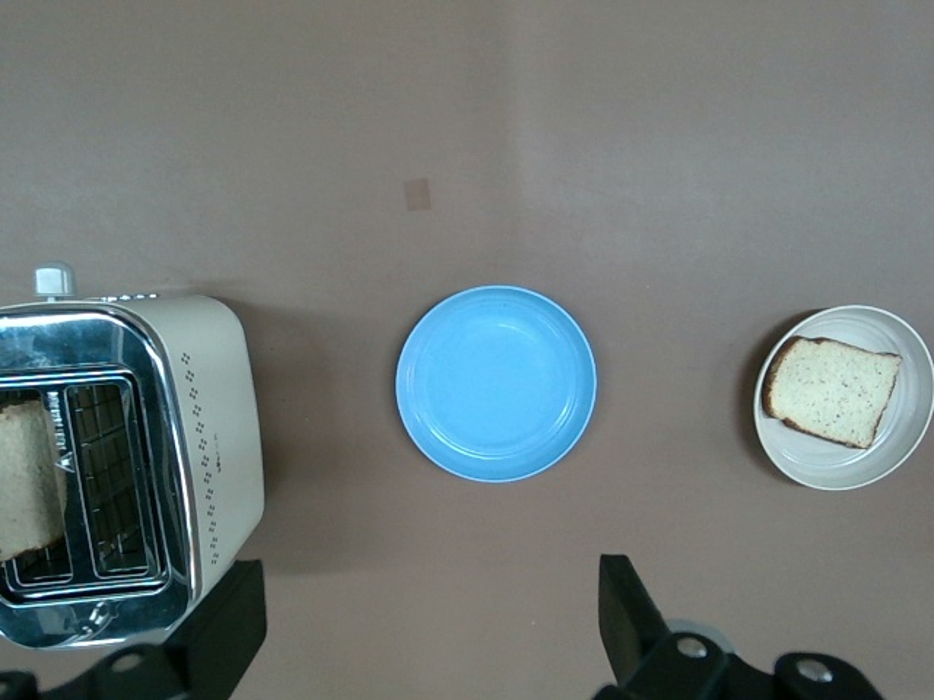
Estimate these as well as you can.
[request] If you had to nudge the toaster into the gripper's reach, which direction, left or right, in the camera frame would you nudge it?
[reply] right
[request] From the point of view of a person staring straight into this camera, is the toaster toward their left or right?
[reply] right
